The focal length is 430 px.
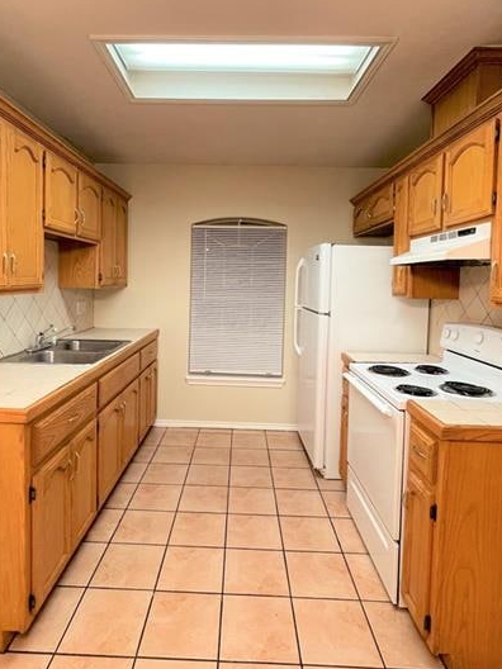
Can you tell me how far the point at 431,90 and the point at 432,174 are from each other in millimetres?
448

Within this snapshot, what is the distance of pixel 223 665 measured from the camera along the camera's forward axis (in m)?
1.66

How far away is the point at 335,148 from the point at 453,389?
2087mm

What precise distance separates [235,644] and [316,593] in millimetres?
466

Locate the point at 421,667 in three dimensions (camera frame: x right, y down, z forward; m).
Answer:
(0.62, 1.21, 1.72)

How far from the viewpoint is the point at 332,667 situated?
1.69 metres

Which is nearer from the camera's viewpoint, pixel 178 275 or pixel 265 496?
pixel 265 496

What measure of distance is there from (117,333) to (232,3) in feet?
8.48

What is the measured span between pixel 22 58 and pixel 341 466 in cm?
307

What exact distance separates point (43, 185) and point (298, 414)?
274 centimetres

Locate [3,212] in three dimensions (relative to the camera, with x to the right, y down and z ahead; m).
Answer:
(-1.09, -0.54, 1.78)

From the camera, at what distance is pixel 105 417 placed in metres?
2.45

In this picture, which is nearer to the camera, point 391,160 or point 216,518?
point 216,518

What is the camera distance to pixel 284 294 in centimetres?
397

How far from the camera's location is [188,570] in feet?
7.09

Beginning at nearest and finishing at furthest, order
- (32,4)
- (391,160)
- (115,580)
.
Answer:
(32,4) → (115,580) → (391,160)

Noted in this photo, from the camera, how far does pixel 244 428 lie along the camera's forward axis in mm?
4105

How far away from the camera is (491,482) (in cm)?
161

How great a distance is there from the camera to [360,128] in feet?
9.28

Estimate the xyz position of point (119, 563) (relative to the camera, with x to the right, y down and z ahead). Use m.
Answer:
(-0.66, 1.12, 2.18)

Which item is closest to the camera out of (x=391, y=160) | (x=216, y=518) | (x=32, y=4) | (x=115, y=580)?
(x=32, y=4)

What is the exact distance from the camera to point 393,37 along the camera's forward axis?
1740 mm

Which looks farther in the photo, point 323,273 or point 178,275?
point 178,275
